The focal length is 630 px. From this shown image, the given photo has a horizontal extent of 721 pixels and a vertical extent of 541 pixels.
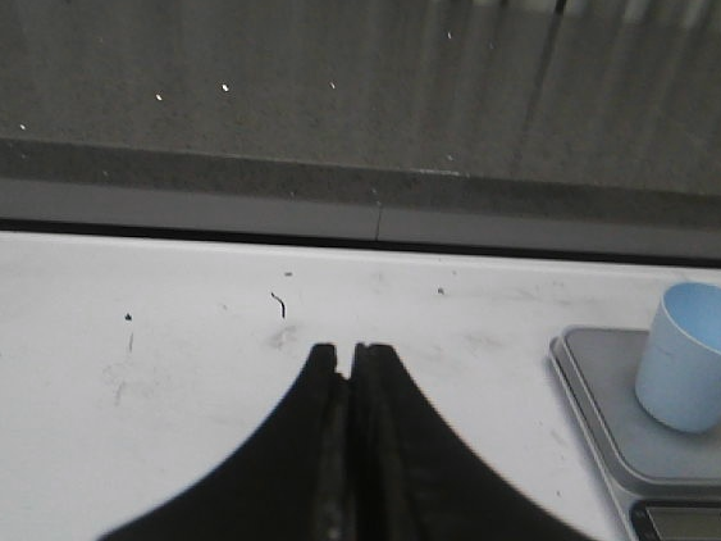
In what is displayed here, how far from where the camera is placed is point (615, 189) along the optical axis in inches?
24.28

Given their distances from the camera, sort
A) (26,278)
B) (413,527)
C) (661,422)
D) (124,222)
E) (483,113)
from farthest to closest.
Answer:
(483,113)
(124,222)
(26,278)
(661,422)
(413,527)

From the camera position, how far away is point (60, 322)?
509mm

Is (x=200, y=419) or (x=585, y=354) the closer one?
(x=200, y=419)

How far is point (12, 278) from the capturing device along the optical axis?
0.543 meters

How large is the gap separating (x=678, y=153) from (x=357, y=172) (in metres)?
0.375

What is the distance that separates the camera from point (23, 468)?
40.4 cm

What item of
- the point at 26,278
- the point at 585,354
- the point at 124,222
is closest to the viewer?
the point at 585,354

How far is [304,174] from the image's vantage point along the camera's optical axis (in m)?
0.586

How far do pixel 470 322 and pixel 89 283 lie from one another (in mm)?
339

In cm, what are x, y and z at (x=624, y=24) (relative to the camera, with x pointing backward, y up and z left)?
(-114.0, 44.8, -48.2)

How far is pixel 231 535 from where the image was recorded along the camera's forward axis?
5.9 centimetres

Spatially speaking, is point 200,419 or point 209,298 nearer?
point 200,419

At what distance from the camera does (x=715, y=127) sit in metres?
0.779

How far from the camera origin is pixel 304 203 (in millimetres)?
607

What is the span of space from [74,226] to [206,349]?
0.691 feet

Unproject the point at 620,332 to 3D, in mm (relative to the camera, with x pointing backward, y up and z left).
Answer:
(-525, -51, -215)

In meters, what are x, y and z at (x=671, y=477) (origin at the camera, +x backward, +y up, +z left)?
(-0.417, -0.134, -0.202)

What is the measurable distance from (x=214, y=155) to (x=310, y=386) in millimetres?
499

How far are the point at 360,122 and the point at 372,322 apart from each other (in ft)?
0.744

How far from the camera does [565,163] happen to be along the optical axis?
25.28 inches

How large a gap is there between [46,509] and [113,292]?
204 mm

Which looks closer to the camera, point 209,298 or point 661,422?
point 661,422
